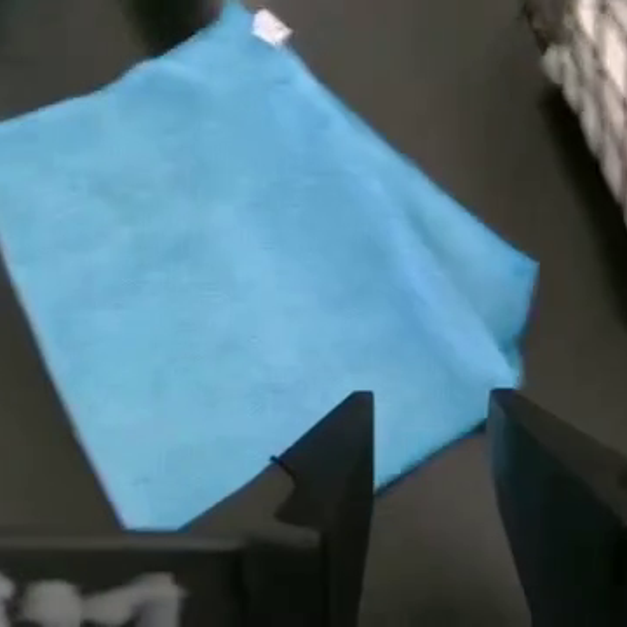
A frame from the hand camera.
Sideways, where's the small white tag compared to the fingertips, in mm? 77 mm to the left
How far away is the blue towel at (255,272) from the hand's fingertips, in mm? 181 mm
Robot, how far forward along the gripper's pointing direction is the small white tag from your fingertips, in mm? 302 mm
